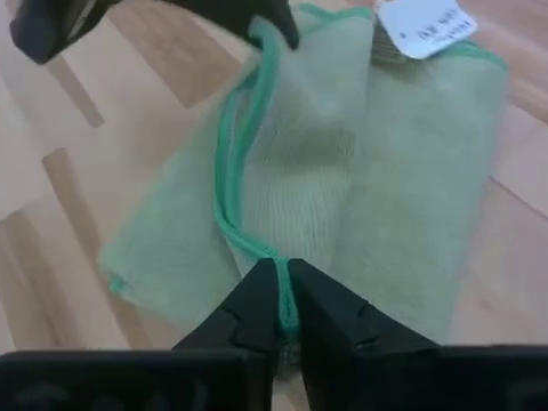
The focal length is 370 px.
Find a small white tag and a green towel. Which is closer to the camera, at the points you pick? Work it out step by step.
Small white tag: pixel (425, 24), depth: about 19.1 cm
Green towel: pixel (327, 172), depth: about 15.6 cm
Depths: 15.6 < 19.1
Closer: green towel
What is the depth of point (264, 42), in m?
0.156
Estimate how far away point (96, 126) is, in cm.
22.5
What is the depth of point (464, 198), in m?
0.166
